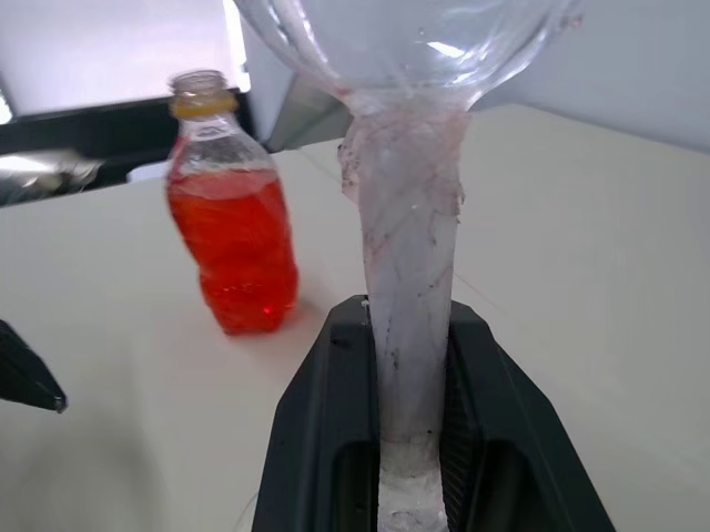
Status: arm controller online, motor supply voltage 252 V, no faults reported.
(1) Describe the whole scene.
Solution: A black gripper holds the whitish stem of a clear, rounded glass-like vessel in the foreground. Behind it, an uncapped bottle partly filled with red liquid stands on a pale table. A bright panel and some dark and shiny items are visible in the background at the upper left.
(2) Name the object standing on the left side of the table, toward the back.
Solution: A clear bottle of red liquid
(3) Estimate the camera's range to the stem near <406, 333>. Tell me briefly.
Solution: The stem near <406, 333> sits about 0.069 m away.
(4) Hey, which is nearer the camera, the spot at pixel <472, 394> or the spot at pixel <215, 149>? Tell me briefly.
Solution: I'd say the spot at pixel <472, 394>.
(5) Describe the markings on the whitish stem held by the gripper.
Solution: It is a cloudy white with thin, irregular dark and reddish streaks running across it.
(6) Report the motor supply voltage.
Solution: The motor supply voltage is 252 V.
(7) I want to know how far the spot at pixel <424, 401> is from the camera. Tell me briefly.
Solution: It's roughly 0.073 m from the lens.
